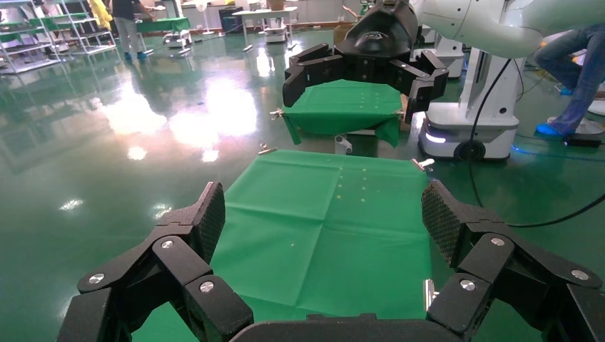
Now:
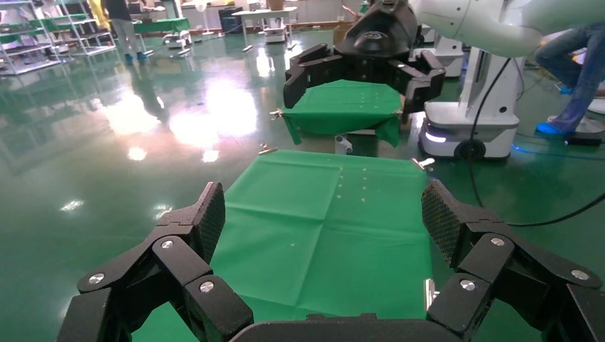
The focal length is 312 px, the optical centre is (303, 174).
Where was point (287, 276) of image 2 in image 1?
[287, 276]
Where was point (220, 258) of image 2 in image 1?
[220, 258]
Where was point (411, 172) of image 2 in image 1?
[411, 172]
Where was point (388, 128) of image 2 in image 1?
[388, 128]
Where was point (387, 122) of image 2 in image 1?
[387, 122]
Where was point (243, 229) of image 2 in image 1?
[243, 228]
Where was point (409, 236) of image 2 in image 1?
[408, 236]
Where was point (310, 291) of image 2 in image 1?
[310, 291]
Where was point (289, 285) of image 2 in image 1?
[289, 285]
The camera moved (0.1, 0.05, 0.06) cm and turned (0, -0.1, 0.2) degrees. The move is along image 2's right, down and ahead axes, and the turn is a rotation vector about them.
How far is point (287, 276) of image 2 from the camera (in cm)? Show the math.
Match in image 1: (287, 276)
Lens distortion: small
Corrected for the turn = (287, 276) rotated by (0, 0.1, -0.2) degrees = (288, 276)
Disparity in x = 288 - 287 = 1 px, too small to triangulate
Depth by eye ≈ 68.7 cm
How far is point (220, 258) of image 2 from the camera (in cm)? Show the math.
Match in image 1: (220, 258)
Lens distortion: small
Corrected for the turn = (220, 258) rotated by (0, 0.1, -0.2) degrees = (221, 258)
Disparity in x = 221 - 220 = 1 px, too small to triangulate
Depth by eye ≈ 73.5 cm
